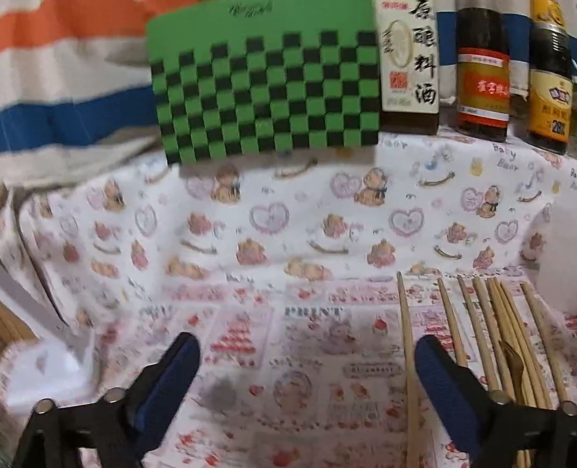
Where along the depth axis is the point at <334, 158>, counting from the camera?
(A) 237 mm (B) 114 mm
A

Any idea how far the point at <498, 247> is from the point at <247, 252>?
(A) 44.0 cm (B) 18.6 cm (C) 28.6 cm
C

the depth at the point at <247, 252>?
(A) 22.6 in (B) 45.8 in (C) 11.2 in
C

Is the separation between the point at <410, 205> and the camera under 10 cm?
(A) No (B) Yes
A

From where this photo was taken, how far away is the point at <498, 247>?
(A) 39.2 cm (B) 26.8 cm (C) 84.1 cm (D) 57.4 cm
B

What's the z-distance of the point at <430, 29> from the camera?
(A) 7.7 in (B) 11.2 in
A

